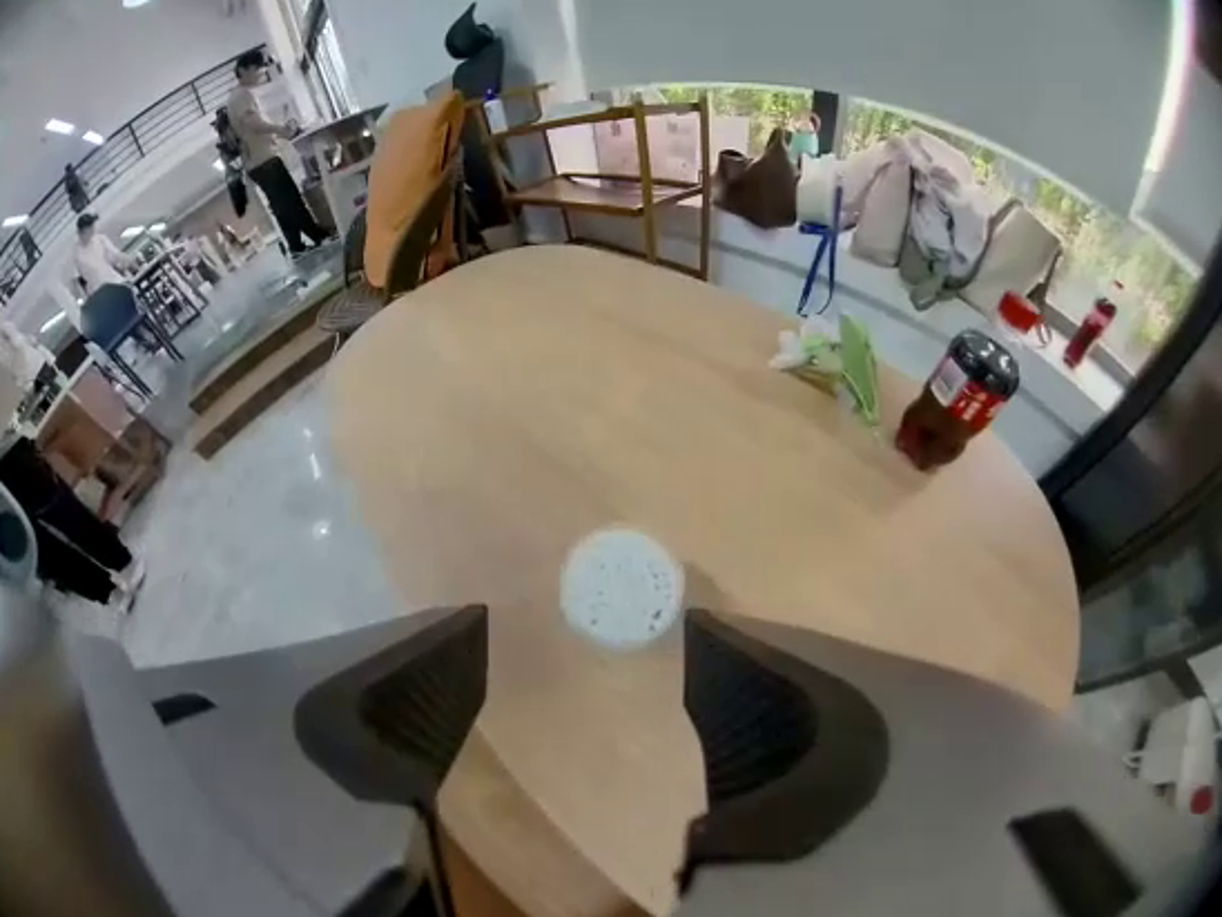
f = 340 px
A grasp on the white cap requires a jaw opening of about 2.4 inches.
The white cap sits 6.2 inches from the camera.
